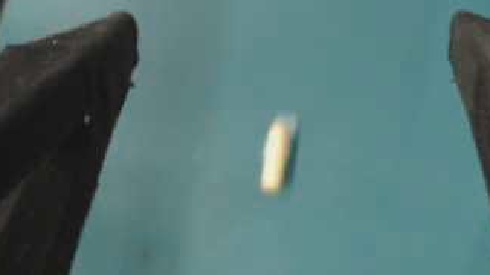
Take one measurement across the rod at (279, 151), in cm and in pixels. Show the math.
Physical size ≈ 3.3 cm
Endpoints: (275, 194), (283, 113)
Size in the image = √((283 − 275)² + (194 − 113)²) = 81 px
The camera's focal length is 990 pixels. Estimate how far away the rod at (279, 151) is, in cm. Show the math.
Depth = focal length × physical size / size in the image = 990 × 3.3 / 81 = 40.3 cm
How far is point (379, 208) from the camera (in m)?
0.39
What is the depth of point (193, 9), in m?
0.43
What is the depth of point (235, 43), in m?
0.42
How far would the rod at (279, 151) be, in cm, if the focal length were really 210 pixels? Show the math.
Depth = focal length × physical size / size in the image = 210 × 3.3 / 81 = 8.6 cm
